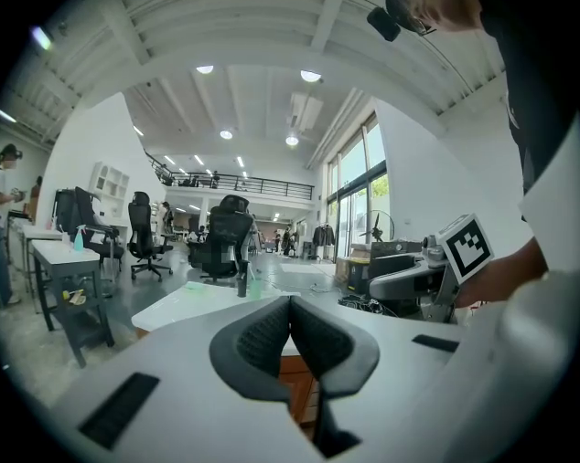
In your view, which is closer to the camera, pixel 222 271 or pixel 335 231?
pixel 222 271

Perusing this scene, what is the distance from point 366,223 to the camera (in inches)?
146.65

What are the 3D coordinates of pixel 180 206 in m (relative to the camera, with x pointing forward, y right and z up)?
(6.650, -6.249, 1.399)

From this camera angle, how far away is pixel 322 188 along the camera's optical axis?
6.52 meters

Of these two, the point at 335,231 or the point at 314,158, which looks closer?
the point at 335,231

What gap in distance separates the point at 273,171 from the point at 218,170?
326.2 centimetres

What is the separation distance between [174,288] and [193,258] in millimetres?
659

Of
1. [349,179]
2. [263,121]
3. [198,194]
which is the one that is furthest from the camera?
[198,194]

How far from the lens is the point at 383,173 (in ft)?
10.09

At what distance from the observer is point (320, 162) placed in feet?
22.54

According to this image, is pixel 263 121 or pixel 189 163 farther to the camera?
pixel 189 163

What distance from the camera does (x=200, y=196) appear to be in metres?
6.29

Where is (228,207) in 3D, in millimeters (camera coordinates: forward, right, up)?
(1331, -630, 242)

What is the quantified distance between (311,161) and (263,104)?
3651 mm

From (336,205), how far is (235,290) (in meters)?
5.70

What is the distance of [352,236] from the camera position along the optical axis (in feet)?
14.37

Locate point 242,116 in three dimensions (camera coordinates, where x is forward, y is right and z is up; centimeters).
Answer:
(513.5, -220.0, 537.0)

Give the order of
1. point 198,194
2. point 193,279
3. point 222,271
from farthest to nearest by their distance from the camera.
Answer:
point 198,194 → point 193,279 → point 222,271

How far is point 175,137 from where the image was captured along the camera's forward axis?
5556 millimetres

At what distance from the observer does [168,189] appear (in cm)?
584.1

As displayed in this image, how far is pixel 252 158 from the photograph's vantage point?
6986 mm

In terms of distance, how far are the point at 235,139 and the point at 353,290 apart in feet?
27.84

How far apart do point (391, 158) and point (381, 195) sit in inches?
40.73
